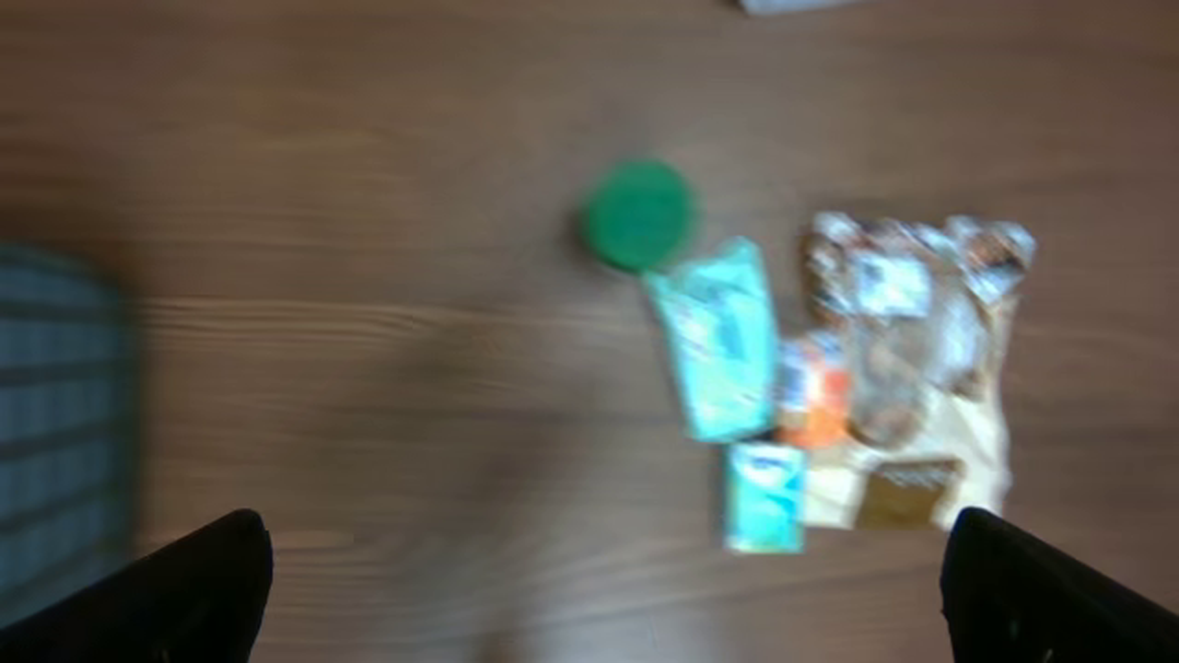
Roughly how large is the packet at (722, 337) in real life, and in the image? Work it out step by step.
Real span ≈ 12.7 cm
Endpoints: (700, 260), (751, 433)
Span in the image = √((751 - 700)² + (433 - 260)²) = 180 px
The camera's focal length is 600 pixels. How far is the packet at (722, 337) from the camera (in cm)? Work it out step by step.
Depth = focal length · real span / span in the image = 600 · 12.7 / 180 = 42.3 cm
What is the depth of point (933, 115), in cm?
44.4
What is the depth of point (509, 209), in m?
0.428
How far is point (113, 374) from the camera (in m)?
0.369
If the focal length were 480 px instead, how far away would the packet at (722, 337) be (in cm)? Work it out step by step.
Depth = focal length · real span / span in the image = 480 · 12.7 / 180 = 33.9 cm
